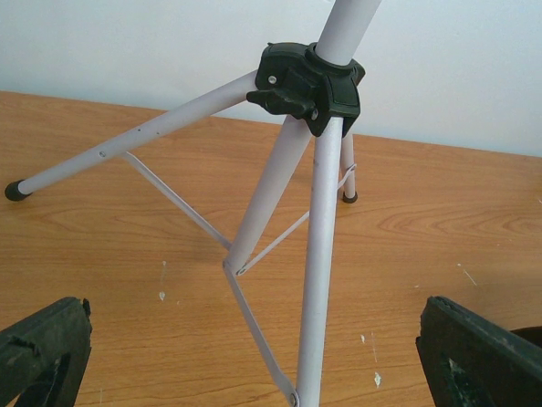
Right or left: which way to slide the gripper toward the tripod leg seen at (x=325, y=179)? right
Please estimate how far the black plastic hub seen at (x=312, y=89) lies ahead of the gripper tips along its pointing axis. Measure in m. 0.104 m
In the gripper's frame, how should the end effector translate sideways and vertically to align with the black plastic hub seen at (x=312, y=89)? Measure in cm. right: 2.8 cm, then up: 4.3 cm
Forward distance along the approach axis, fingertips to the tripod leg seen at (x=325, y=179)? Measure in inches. 3.6 in
